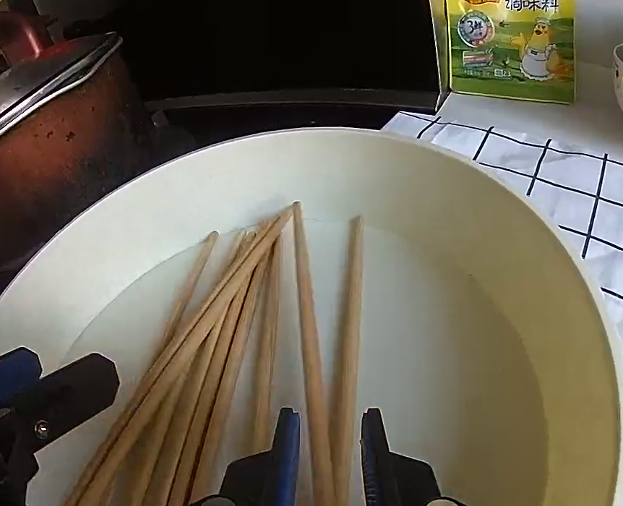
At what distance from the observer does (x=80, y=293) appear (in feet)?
0.81

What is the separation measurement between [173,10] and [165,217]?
0.35 m

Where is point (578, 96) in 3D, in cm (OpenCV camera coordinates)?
(25.9, -16.7, 36.6)

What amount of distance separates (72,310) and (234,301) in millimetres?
109

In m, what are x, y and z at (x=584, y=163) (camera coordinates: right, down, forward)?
(0.195, -0.072, 0.276)

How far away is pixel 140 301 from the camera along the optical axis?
0.26 m

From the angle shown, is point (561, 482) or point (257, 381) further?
point (257, 381)

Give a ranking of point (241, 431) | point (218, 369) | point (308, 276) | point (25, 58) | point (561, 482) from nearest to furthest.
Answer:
point (561, 482) → point (241, 431) → point (218, 369) → point (308, 276) → point (25, 58)

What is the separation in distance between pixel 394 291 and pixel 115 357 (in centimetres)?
15.7

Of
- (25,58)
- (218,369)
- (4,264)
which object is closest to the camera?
(218,369)

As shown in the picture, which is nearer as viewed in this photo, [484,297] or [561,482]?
[561,482]

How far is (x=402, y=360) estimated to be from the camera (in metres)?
0.19

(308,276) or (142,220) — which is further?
(142,220)

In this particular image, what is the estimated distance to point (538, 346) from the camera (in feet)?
0.53

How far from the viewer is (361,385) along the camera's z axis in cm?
18.2

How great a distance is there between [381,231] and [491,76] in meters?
0.26

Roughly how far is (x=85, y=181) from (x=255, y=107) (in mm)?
275

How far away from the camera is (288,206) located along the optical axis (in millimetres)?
263

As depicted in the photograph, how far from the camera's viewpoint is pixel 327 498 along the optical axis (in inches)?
5.84

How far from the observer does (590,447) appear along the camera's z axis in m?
0.10

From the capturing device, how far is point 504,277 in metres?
0.18

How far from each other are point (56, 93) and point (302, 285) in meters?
0.18

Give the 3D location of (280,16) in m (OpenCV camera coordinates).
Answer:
(-0.034, -0.246, 0.413)
